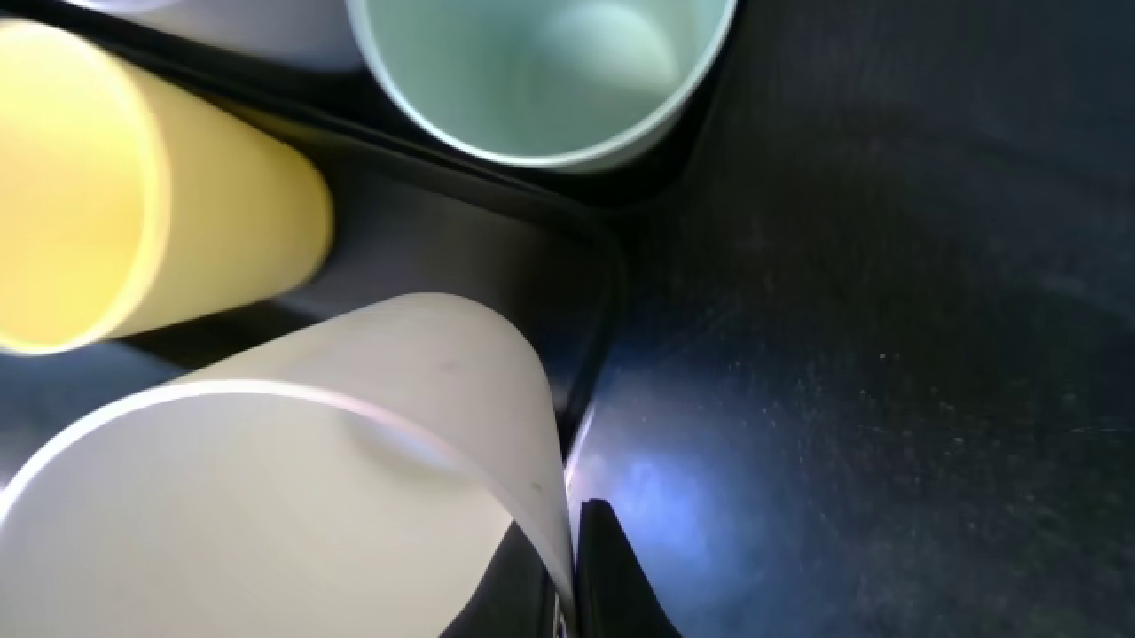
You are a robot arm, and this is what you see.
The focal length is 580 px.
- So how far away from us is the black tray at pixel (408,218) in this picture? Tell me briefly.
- About 19.3 centimetres.
